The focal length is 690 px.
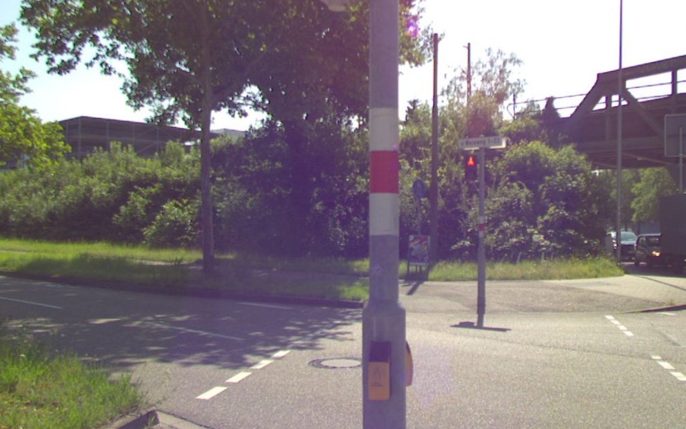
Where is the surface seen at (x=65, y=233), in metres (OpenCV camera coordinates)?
(-18.32, 1.21, 46.64)

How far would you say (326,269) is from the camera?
2828 cm

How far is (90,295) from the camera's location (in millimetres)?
18506

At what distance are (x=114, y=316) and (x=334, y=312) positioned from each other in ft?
13.8

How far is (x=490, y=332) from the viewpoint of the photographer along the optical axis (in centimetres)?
1181

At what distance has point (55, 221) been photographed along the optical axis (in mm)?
47200

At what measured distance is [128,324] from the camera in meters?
12.1

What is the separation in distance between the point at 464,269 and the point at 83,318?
14658 mm

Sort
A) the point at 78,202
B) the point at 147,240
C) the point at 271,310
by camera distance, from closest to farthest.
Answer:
the point at 271,310 < the point at 147,240 < the point at 78,202

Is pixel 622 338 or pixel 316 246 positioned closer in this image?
pixel 622 338

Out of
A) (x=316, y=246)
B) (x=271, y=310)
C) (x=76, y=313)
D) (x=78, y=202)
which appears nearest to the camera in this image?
(x=76, y=313)

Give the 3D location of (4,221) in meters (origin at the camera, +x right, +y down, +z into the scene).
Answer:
(-26.20, 0.54, 54.87)

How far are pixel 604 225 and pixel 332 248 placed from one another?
1120cm

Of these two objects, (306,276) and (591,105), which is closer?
(306,276)

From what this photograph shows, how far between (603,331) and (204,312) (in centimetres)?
784

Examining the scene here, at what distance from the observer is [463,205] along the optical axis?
26509 millimetres

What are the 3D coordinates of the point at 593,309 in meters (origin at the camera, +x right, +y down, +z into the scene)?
(5.46, 2.01, 14.72)

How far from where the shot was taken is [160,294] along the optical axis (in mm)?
16985

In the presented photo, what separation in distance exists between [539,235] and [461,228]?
285cm

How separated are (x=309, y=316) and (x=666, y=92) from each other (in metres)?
22.0

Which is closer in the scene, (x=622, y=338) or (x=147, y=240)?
(x=622, y=338)

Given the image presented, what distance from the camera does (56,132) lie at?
3229cm

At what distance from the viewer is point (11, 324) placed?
1180cm
